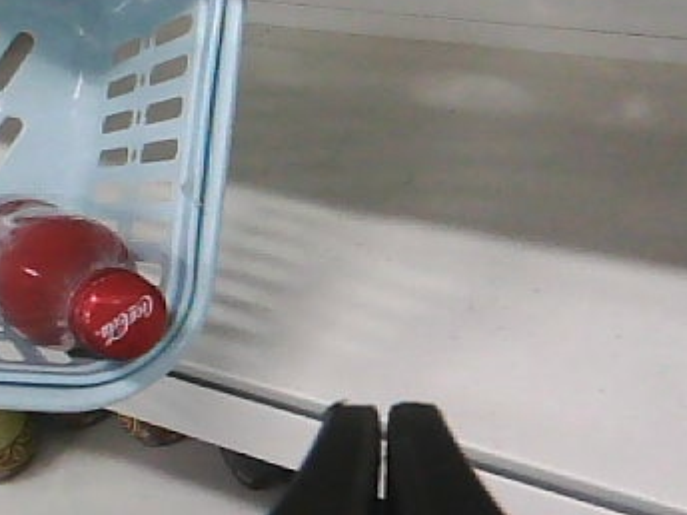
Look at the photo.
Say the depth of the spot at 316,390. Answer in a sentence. It's 44 centimetres away.
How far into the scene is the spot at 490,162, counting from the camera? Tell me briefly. 57 centimetres or so.
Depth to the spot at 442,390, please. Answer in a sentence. The depth is 42 centimetres.
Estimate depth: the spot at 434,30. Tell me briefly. Around 71 centimetres.
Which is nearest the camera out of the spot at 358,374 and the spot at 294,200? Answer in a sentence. That's the spot at 358,374.
